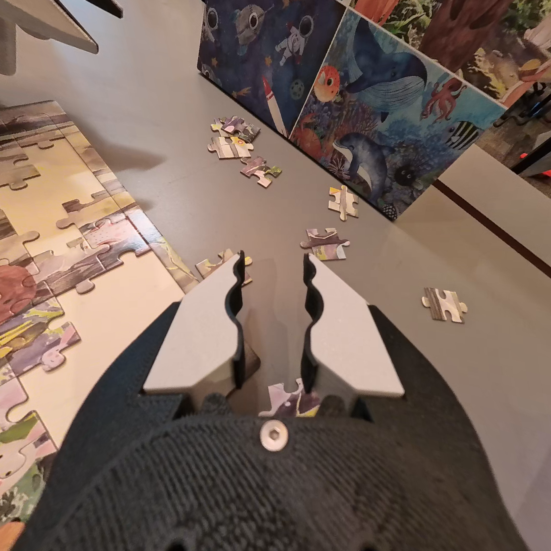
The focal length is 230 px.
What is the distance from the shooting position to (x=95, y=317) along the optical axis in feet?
0.48

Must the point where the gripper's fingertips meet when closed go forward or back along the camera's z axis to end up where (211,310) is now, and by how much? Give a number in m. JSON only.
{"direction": "back", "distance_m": 0.064}

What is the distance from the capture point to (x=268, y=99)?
10.18 inches

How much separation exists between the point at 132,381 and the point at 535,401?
0.983 ft

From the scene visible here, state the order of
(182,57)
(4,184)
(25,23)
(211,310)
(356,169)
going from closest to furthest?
(211,310) → (25,23) → (4,184) → (356,169) → (182,57)

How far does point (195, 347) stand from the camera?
0.242 ft

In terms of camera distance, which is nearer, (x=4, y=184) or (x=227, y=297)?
(x=227, y=297)

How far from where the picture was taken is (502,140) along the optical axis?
212.0cm

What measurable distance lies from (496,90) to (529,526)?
0.986 feet

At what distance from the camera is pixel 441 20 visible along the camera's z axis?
16.9 cm

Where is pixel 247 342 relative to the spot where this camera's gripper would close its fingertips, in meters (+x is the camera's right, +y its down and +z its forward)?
(-0.019, 0.061, 0.009)

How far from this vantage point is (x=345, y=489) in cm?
4.3

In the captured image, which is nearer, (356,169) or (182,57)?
(356,169)

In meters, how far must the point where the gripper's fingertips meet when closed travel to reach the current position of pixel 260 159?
0.14

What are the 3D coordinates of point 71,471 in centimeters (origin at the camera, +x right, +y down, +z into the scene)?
(-4.2, 4.0, 4.8)

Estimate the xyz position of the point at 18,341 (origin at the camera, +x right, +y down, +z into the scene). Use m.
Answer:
(-0.146, 0.038, 0.132)

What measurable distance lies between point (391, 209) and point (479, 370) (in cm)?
16.5

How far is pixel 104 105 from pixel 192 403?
29.9 centimetres

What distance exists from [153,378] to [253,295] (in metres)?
0.12

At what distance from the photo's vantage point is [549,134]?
1.46 metres

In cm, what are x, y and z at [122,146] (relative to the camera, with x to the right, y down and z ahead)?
(-13.9, -11.7, 21.0)

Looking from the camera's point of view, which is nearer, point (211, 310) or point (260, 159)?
point (211, 310)

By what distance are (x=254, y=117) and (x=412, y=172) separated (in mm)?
189

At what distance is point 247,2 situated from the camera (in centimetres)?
22.6

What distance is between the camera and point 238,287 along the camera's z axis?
4.11 inches

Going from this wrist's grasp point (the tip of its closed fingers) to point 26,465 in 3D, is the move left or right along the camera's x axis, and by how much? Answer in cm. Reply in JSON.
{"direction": "left", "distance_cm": 12.0}

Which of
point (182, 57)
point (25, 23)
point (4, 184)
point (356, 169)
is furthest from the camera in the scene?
point (182, 57)
